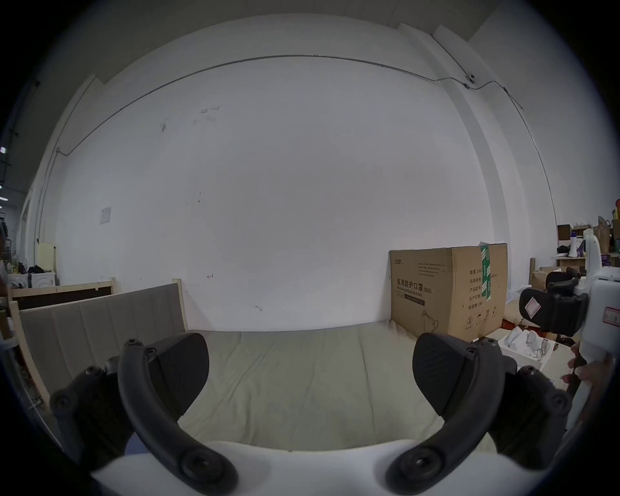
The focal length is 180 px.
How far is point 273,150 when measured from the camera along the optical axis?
1210 mm

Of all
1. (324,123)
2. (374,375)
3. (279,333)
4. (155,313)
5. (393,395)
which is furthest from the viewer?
(324,123)

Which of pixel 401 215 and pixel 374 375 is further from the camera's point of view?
pixel 401 215

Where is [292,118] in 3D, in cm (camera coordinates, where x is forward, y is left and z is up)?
(123.1, 14.1, 104.4)

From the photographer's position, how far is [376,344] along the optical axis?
2.777 feet

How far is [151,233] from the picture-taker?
111.6cm

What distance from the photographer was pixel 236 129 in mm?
1197

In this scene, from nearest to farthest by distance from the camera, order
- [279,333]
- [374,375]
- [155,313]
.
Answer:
1. [374,375]
2. [155,313]
3. [279,333]

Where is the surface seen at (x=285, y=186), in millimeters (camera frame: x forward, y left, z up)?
(1206, 167, 428)

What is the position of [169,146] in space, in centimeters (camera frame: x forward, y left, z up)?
(114.9, 125.8, 91.0)

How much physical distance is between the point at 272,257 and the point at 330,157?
0.833 m

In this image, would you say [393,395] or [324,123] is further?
[324,123]

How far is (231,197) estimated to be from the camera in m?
1.176

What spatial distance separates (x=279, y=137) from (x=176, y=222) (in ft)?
3.338

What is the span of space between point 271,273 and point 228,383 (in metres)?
0.727

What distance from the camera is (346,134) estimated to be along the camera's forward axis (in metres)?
1.253

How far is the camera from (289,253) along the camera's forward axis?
1.189 metres

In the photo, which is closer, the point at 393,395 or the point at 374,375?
the point at 393,395

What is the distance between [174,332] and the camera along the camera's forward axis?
91.1cm

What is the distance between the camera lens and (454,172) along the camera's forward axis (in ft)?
4.318

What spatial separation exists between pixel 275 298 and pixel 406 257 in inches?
34.20

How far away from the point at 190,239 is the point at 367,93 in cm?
201.7

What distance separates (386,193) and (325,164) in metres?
0.494
